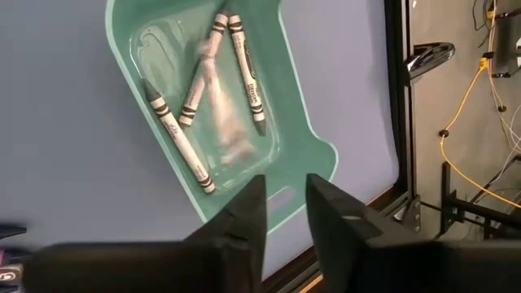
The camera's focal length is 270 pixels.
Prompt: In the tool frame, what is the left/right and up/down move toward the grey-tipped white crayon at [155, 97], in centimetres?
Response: Move 7.7 centimetres left and 2.5 centimetres up.

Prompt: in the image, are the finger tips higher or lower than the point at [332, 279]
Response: In the image, the finger tips appear higher than the point at [332, 279].

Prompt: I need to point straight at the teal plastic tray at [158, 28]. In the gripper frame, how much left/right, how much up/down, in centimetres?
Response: Shift 7.4 centimetres left and 6.6 centimetres up.

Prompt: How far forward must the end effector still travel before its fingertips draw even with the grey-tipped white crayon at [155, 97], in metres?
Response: That'd be 0.073 metres.

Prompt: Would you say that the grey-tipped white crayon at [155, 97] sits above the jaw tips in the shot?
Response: Yes.

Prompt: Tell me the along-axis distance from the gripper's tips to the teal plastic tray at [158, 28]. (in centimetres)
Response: Still 8.7 centimetres.

